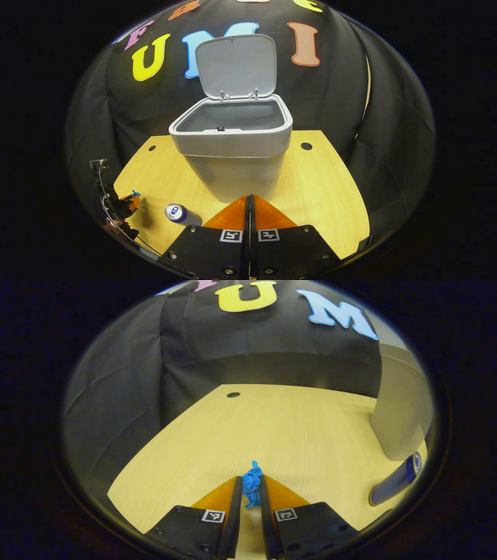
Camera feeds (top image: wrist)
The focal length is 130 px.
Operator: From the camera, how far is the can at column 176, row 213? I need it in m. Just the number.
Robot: 0.192
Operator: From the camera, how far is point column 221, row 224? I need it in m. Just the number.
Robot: 0.079
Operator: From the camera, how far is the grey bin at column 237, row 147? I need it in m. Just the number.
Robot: 0.164
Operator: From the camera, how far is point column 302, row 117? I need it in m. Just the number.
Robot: 0.595
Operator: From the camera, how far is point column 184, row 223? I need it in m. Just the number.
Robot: 0.191
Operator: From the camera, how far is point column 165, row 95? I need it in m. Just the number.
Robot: 0.488
